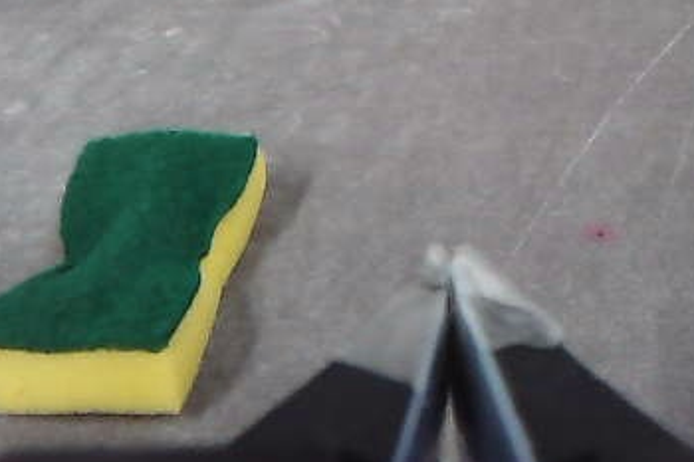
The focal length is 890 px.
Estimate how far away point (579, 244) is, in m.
0.305
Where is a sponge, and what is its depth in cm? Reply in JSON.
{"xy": [104, 334], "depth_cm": 25.6}
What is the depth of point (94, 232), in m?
0.298
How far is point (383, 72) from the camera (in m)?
0.414
